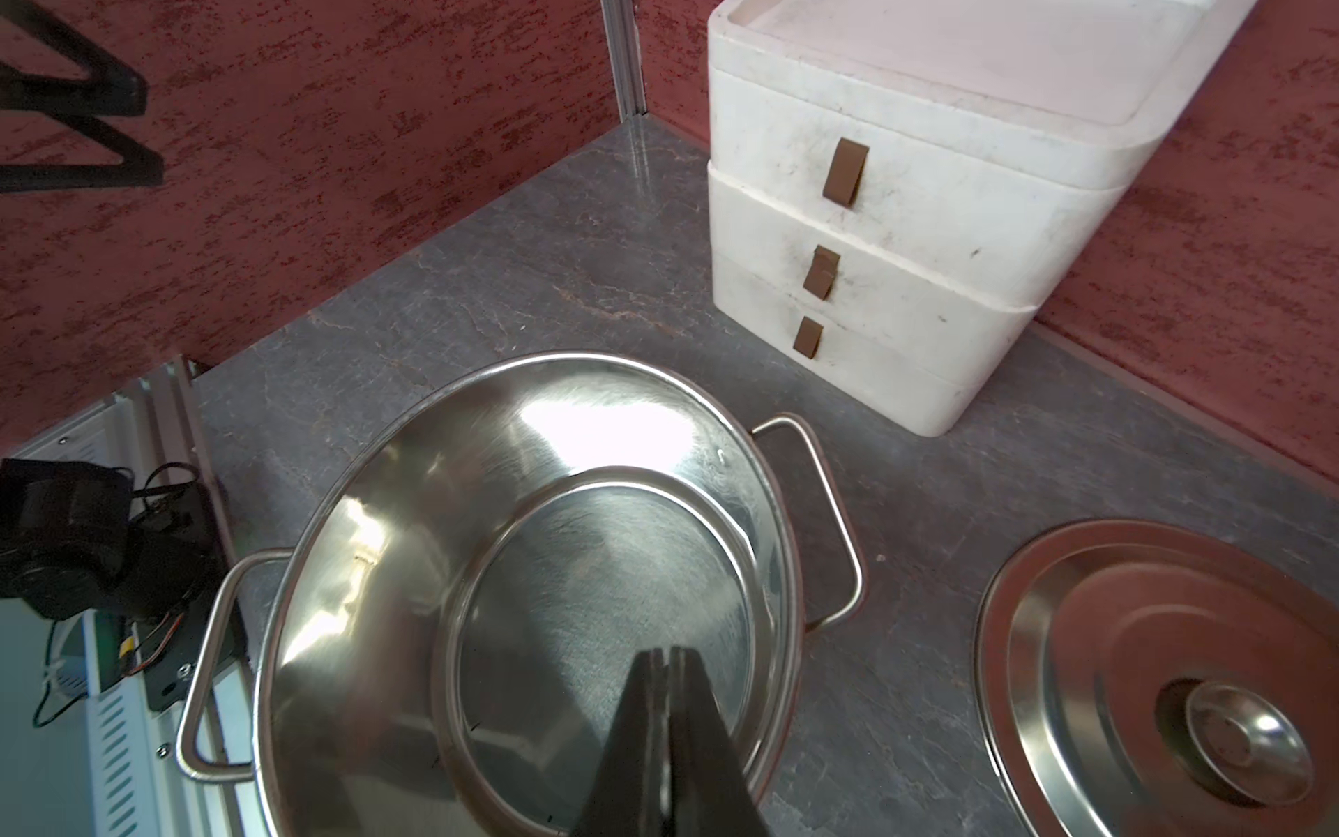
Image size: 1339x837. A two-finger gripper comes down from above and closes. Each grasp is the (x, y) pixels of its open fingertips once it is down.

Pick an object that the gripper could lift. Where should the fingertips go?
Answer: [[780, 518], [856, 496]]

